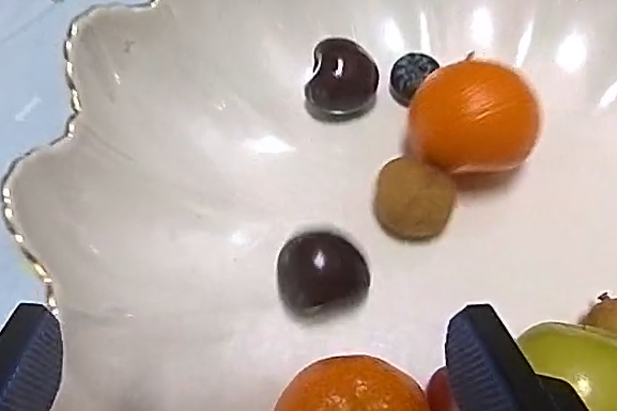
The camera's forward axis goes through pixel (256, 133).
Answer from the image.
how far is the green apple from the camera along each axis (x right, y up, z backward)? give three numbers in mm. [92, -60, -150]
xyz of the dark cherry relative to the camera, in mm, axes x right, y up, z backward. [32, 24, -246]
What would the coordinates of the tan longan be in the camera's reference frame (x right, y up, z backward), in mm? [54, -19, -215]
